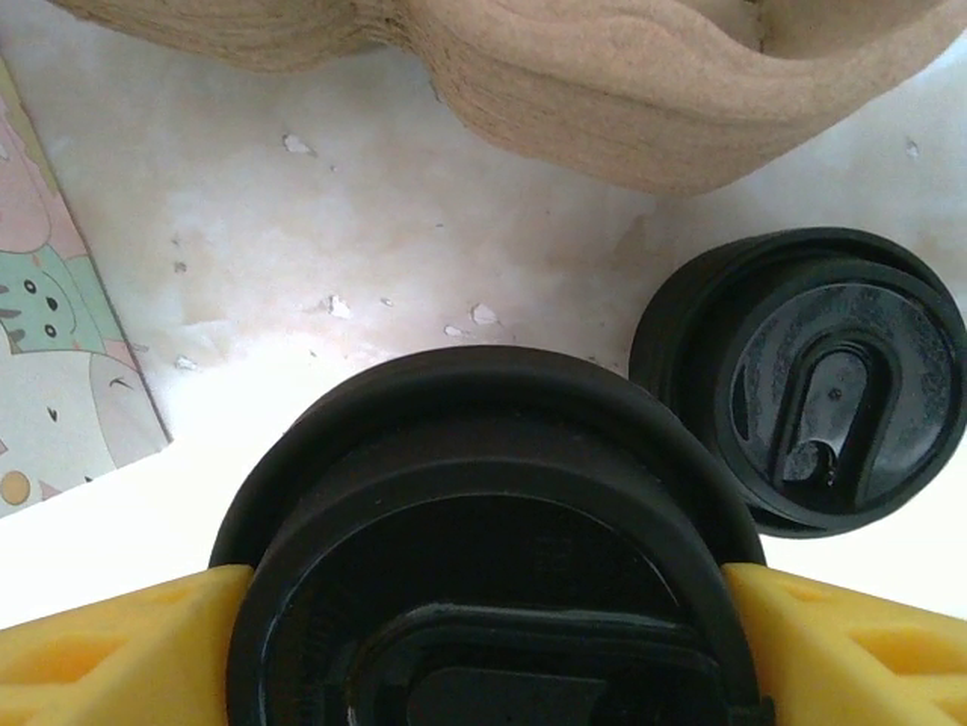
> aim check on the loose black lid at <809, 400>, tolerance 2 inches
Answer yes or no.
No.
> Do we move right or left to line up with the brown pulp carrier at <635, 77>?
Right.
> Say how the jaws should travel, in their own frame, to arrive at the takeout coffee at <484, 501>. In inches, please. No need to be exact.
Left 0 inches, up 1 inch, back 0 inches.
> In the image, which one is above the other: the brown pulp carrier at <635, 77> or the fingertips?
In the image, the brown pulp carrier at <635, 77> is above the fingertips.
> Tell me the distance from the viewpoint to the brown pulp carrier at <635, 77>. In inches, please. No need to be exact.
4 inches.
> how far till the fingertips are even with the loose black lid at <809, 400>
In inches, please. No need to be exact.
3 inches.
